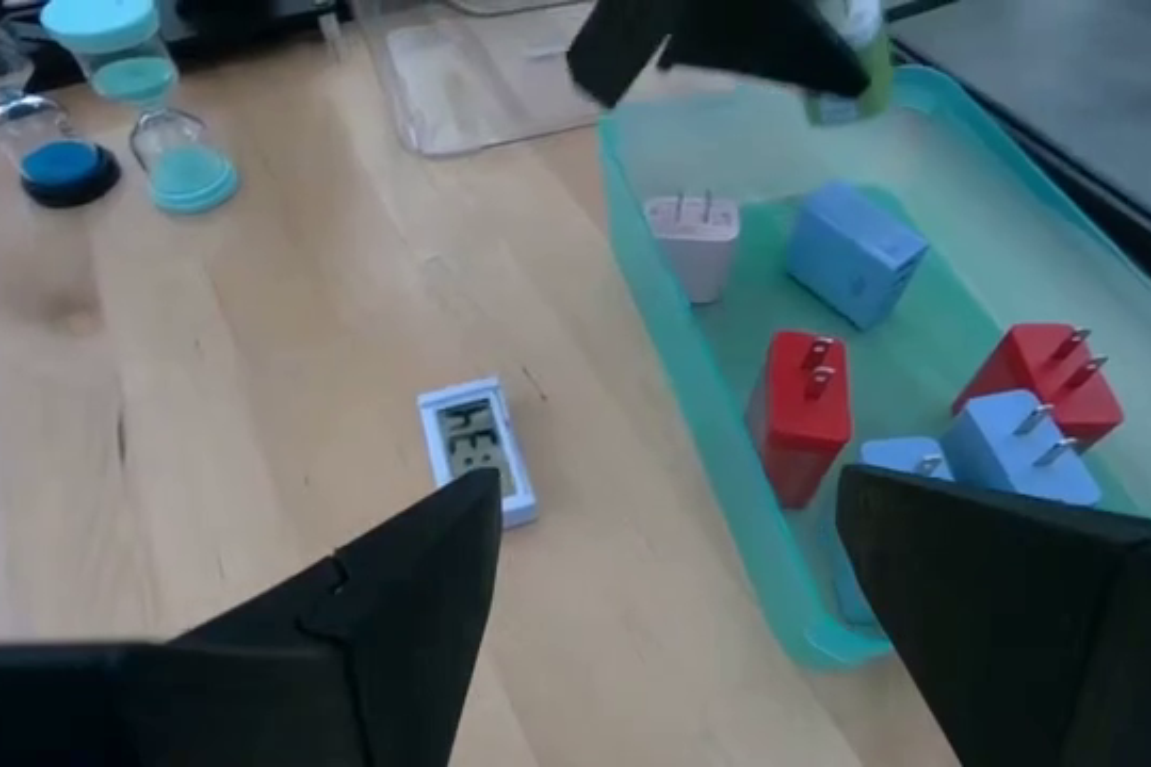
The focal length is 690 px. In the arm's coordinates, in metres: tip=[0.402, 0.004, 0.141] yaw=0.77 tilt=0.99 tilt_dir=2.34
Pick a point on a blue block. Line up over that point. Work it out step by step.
Blue block: at (855, 252)
Going straight down, the gripper lands at: (643, 710)
Error right in the image ≈ 0.096 m
Error up in the image ≈ 0.181 m
Image right, in the arm's axes = (cos(yaw), sin(yaw)) = (cos(0.77), sin(0.77)) = (0.718, 0.696)
Image up, in the arm's axes = (-sin(yaw), cos(yaw)) = (-0.696, 0.718)
Move = error right × image right + error up × image up = 0.096 × (0.718, 0.696) + 0.181 × (-0.696, 0.718) = (-0.057, 0.197) m
Target = tip + move = (0.402, 0.004) + (-0.057, 0.197) = (0.345, 0.201) m
Length of the move = √((-0.057)² + 0.197²) = 0.205 m
Lined up before the move (within 0.02 m)? 0.205 ≥ 0.02, so no
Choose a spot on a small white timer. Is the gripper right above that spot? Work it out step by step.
Small white timer: at (467, 422)
Going straight down, the gripper lands at: (643, 710)
Error right in the image ≈ -0.072 m
Error up in the image ≈ 0.106 m
Image right, in the arm's axes = (cos(yaw), sin(yaw)) = (cos(0.77), sin(0.77)) = (0.718, 0.696)
Image up, in the arm's axes = (-sin(yaw), cos(yaw)) = (-0.696, 0.718)
Move = error right × image right + error up × image up = -0.072 × (0.718, 0.696) + 0.106 × (-0.696, 0.718) = (-0.125, 0.026) m
Target = tip + move = (0.402, 0.004) + (-0.125, 0.026) = (0.277, 0.030) m
Length of the move = √((-0.125)² + 0.026²) = 0.128 m
Lined up (within 0.02 m)? 0.128 ≥ 0.02, so no
